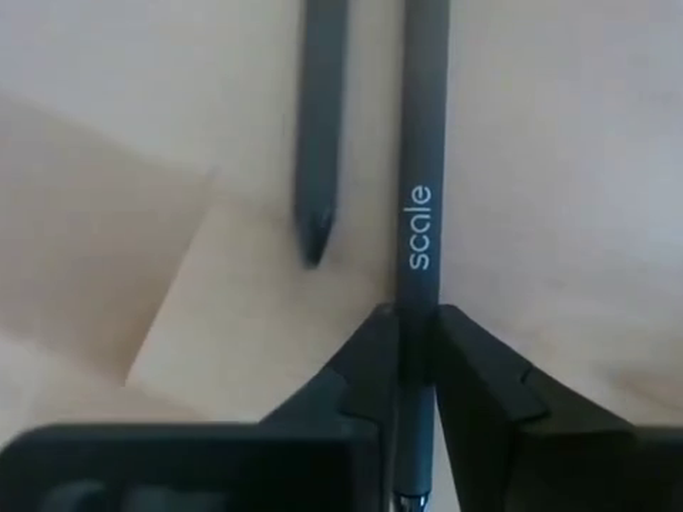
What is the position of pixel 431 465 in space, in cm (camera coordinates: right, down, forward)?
(1.9, 4.5, 9.7)

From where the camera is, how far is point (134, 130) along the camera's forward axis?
0.314 ft

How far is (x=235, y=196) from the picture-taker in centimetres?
9.7

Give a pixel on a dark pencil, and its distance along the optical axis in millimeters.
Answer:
(322,128), 93 millimeters

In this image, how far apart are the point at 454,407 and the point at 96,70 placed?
3.76 inches

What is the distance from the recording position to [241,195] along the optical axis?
9.7 centimetres

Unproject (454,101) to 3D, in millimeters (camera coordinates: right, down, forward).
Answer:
(24, -33, 98)

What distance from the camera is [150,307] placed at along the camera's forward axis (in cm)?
9.9

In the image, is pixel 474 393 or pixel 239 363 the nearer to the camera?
pixel 474 393

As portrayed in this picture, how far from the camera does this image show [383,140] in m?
0.094

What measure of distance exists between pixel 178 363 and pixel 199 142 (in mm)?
46

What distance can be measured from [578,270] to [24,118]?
0.393 ft

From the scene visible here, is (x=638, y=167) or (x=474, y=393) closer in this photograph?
(x=474, y=393)

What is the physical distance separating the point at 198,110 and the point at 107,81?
18 millimetres

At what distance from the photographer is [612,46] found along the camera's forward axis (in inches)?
3.85

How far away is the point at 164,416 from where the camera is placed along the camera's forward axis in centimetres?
10.0

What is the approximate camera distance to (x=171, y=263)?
0.098m
